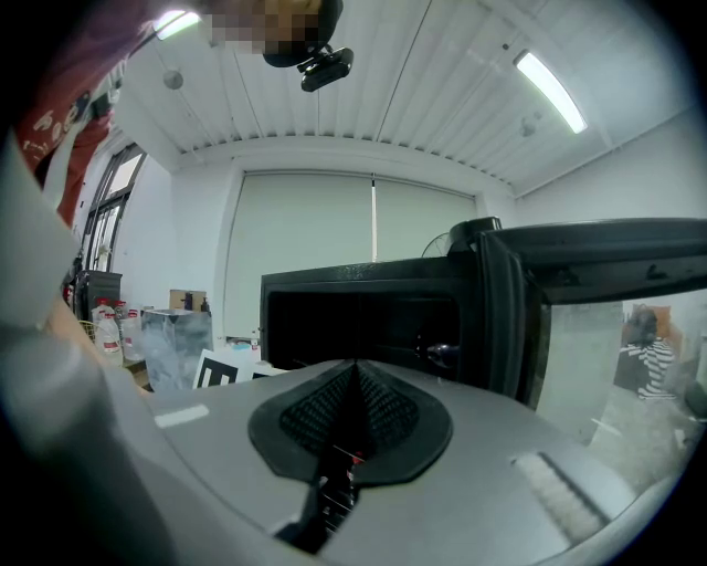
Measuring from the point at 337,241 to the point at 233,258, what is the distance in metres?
1.25

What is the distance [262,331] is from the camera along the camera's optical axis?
0.976 feet

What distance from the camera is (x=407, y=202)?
203.5 cm

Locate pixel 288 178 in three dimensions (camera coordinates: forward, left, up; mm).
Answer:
(1851, 853, 1291)

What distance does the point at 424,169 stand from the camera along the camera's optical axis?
186.1cm

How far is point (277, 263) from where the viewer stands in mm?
1762

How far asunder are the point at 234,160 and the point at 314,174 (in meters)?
1.07

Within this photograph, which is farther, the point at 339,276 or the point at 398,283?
the point at 339,276

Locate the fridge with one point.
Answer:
(363, 310)

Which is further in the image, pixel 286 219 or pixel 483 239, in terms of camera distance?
pixel 286 219

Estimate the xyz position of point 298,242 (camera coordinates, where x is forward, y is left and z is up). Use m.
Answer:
(1.812, 0.647, 0.421)

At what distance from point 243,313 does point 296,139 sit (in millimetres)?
2150

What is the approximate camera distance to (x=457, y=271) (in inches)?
5.12

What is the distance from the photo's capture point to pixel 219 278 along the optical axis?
153.7cm

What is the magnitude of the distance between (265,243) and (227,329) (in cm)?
110.7

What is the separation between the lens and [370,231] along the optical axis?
1936 mm

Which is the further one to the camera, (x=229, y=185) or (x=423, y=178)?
(x=423, y=178)

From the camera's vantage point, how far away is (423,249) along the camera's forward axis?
201.5 centimetres
